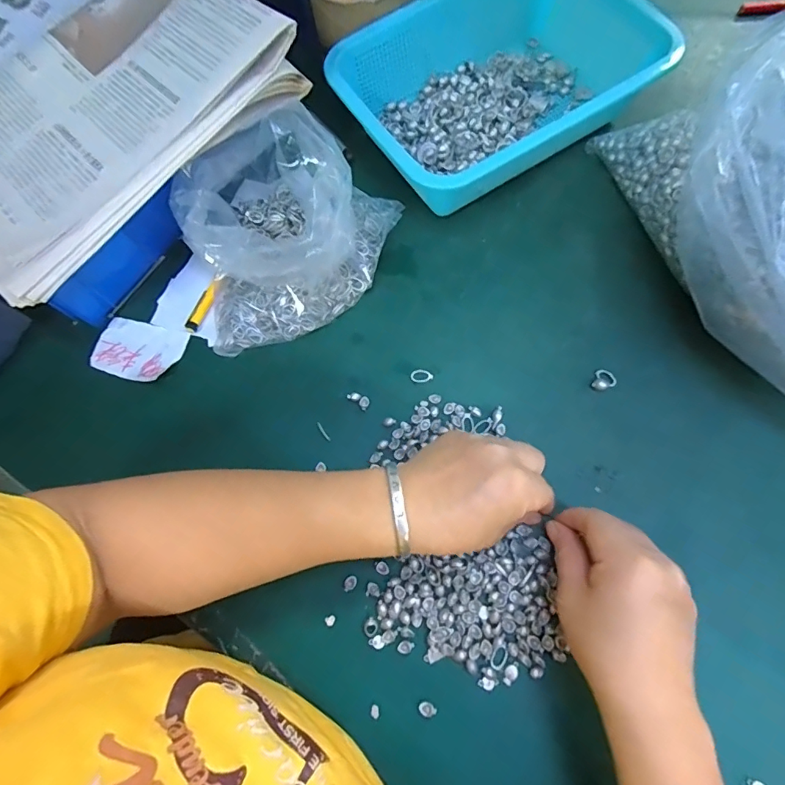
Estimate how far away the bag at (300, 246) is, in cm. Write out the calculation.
Edges: (215, 321), (403, 206)
Physical span ≈ 18.3 cm
Span in the image = √((403 - 215)² + (321 - 206)²) = 220 px
Focal length ≈ 460 px
Distance from the camera = focal length × physical span / span in the image = 460 × 18.3 / 220 = 38.3 cm
